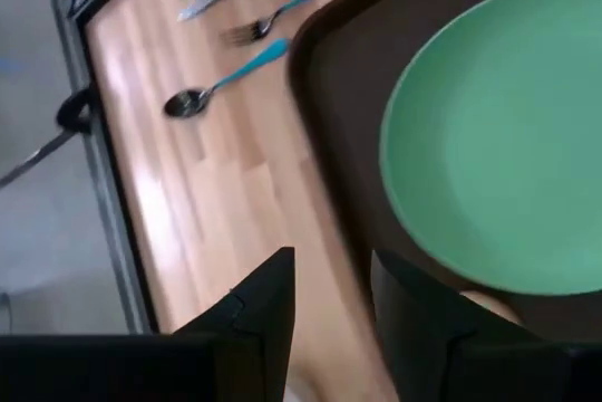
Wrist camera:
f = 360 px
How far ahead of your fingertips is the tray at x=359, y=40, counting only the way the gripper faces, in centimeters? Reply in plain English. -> In the gripper's forward direction, the gap from the tips to the tray at x=359, y=40 measures 34.4 cm.
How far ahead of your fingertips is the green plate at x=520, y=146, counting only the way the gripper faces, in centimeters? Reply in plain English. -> In the gripper's forward direction, the gap from the tips to the green plate at x=520, y=146 measures 23.2 cm.
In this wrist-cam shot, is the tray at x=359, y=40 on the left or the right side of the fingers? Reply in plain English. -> In this image, the tray at x=359, y=40 sits on the gripper's right.
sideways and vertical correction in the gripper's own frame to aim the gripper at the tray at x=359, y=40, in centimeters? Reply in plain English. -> To center the tray at x=359, y=40 on the tool axis, the gripper moves 4.9 cm to the right and 8.9 cm up.
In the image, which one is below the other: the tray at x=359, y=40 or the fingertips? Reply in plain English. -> In the image, the fingertips are below the tray at x=359, y=40.
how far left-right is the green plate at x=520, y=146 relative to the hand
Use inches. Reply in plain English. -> Compared with the fingertips, the green plate at x=520, y=146 sits off to the side by 7.3 in to the right.
